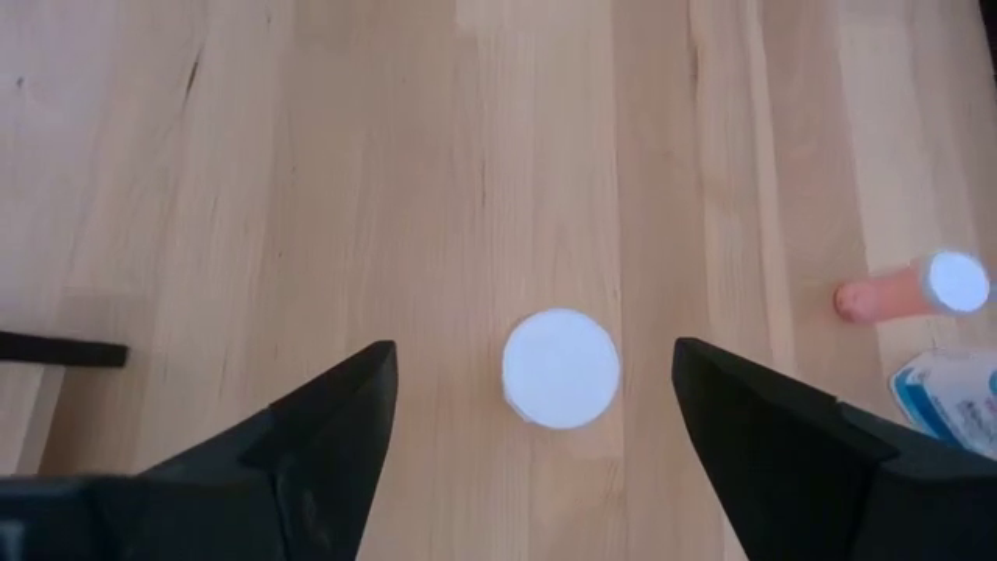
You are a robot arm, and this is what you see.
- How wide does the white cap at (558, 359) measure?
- 4 centimetres
